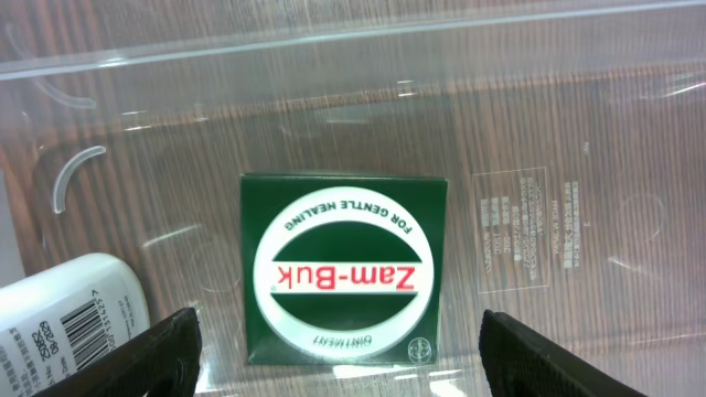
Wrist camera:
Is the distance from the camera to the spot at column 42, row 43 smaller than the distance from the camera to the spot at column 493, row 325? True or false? False
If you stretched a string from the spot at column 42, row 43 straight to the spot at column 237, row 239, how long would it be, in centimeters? 9.8 cm
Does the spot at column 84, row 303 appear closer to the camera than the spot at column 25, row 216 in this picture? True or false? True
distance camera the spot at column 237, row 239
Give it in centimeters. 14.0 cm
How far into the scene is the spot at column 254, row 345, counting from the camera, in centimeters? 11.4 cm
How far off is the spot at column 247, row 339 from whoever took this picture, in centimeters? 11.4 cm
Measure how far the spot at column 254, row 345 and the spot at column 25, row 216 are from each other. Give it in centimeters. 10.4 cm
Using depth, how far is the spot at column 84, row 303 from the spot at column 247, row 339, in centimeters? 5.2 cm
